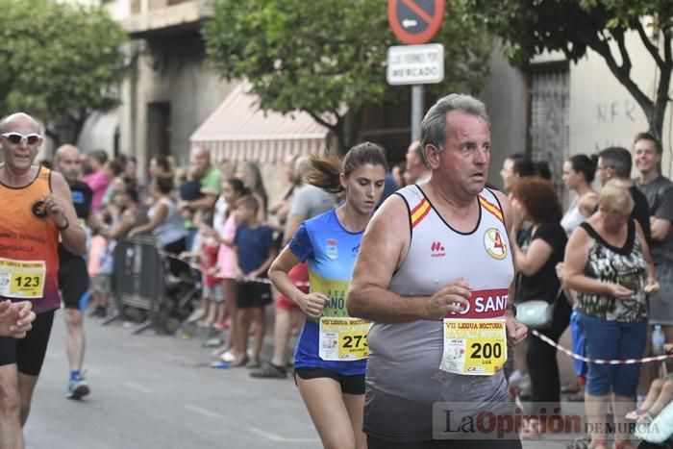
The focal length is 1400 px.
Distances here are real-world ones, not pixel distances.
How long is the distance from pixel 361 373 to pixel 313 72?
990 centimetres

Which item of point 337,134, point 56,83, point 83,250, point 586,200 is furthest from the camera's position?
point 56,83

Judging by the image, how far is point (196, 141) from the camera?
917 inches

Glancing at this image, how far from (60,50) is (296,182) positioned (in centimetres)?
1259

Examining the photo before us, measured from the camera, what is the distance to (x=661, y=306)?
9.97m

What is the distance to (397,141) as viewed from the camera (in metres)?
19.6

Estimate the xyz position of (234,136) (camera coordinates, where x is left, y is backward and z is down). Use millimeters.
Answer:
(1587, -21734, -1371)

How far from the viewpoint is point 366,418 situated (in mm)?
5277

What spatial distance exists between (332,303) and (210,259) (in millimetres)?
9393

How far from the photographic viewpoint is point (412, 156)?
34.4 feet

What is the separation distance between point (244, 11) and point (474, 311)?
12.4m

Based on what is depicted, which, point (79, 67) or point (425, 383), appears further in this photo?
point (79, 67)

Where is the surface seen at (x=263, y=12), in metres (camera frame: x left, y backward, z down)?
(0.85, -16.38, -2.48)

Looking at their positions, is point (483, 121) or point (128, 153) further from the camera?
point (128, 153)

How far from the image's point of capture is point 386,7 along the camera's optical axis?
16.0m

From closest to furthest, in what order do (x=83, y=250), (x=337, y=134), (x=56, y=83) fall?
(x=83, y=250) → (x=337, y=134) → (x=56, y=83)

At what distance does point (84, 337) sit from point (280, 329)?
213cm

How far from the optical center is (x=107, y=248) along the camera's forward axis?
61.0 ft

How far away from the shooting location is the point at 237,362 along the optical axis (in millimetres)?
14047

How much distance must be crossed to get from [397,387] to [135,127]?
25475 millimetres

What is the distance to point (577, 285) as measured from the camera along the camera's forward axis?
9086mm

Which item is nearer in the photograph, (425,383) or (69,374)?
(425,383)

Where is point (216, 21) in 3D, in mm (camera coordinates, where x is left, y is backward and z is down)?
(1518, -17781, -2572)
